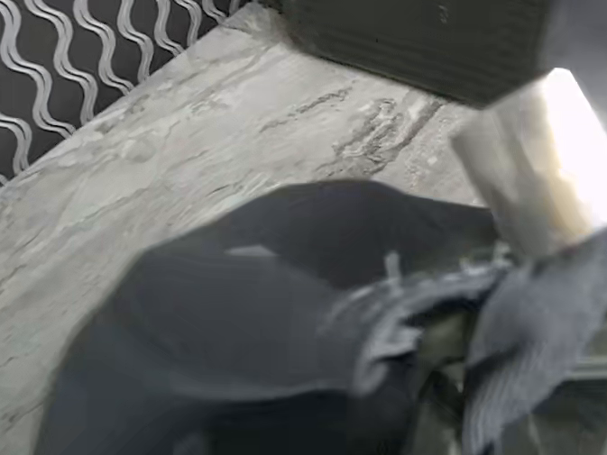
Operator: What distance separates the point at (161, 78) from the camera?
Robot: ~820 mm
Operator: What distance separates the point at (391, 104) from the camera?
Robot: ~743 mm
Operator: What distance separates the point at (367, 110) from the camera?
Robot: ~743 mm
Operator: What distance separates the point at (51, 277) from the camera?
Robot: ~663 mm
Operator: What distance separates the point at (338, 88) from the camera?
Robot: ~772 mm
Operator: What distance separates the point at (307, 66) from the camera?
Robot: ~804 mm
